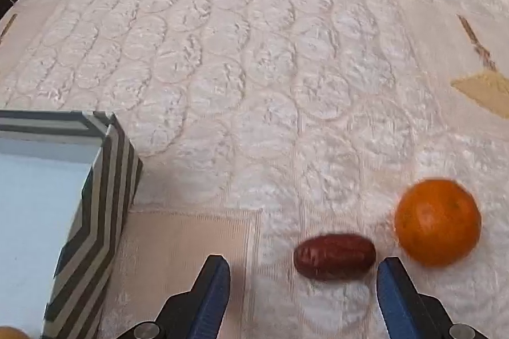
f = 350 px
3D dist the tray located at (3, 209) to the dark red date located at (327, 256)	15.8 cm
length (the dark red date located at (327, 256))	2.8 cm
the dark red date located at (327, 256) aperture needed	1.6 cm
the tray located at (3, 209) observed depth	12.9 cm
the dark red date located at (327, 256) z distance from camera	11.5 cm
